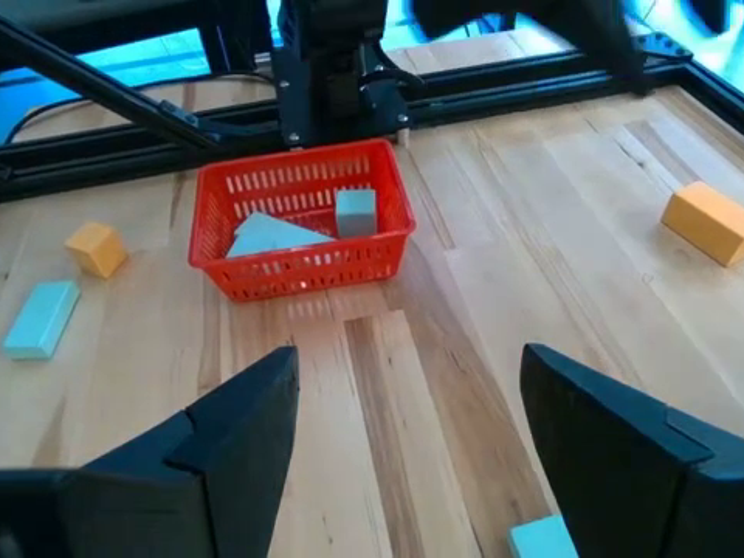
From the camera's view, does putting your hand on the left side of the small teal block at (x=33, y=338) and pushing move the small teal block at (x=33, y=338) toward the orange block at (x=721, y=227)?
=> Yes.
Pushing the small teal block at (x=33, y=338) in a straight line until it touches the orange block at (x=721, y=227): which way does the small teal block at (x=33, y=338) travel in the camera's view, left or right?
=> Right.
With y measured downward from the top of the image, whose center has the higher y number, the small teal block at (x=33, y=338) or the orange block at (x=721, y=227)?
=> The small teal block.
